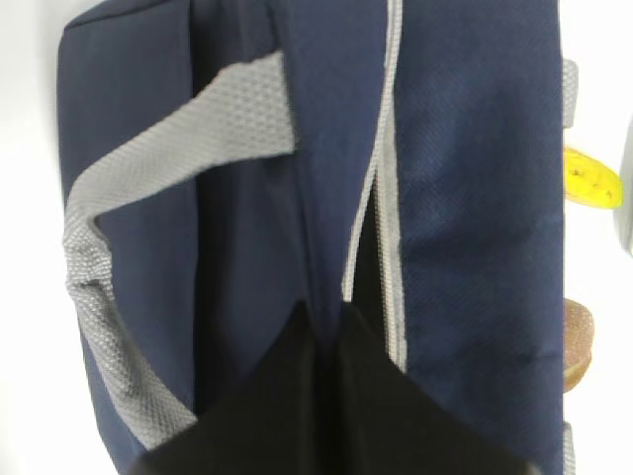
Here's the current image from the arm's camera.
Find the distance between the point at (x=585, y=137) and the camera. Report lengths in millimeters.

413

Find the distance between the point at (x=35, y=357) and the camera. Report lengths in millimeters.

287

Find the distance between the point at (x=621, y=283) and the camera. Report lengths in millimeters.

442

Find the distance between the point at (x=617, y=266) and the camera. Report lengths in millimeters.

439

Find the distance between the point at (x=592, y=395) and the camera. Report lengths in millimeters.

440

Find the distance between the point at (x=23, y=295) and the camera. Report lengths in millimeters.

283

